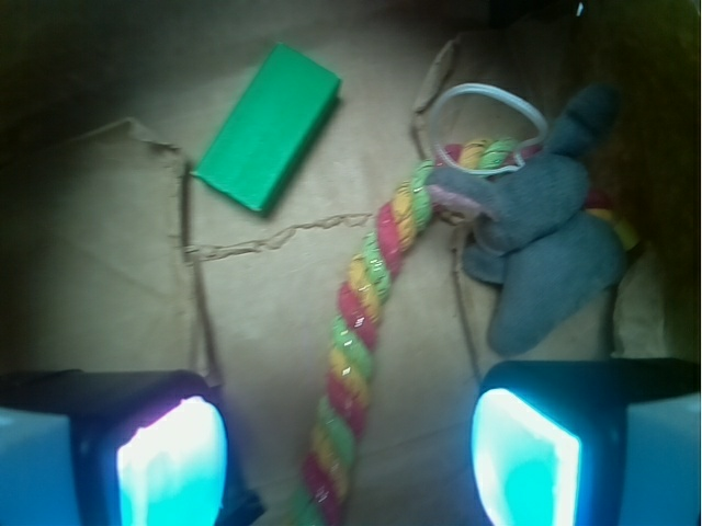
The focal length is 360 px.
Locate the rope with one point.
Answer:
(362, 329)

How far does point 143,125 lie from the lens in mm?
145

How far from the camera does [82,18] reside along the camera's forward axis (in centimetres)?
11.8

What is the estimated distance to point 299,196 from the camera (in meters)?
0.147

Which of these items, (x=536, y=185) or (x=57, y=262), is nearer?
(x=536, y=185)

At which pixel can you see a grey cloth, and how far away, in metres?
(542, 235), 0.113 metres

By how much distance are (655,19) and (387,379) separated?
14.5 cm

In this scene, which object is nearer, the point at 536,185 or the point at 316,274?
the point at 536,185

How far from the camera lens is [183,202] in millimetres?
144

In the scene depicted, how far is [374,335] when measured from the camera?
0.450ft

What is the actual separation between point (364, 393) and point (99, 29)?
16.9 cm

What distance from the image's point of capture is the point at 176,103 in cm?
14.6

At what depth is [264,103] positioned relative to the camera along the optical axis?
0.441 ft

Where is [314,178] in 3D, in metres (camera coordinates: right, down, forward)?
(-0.008, -0.037, 0.148)

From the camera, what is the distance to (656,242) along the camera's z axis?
0.122 meters

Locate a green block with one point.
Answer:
[268,125]

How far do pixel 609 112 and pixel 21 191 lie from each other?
218 mm

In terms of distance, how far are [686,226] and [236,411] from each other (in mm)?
171

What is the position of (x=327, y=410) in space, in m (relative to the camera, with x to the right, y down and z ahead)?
(-0.002, 0.054, 0.137)
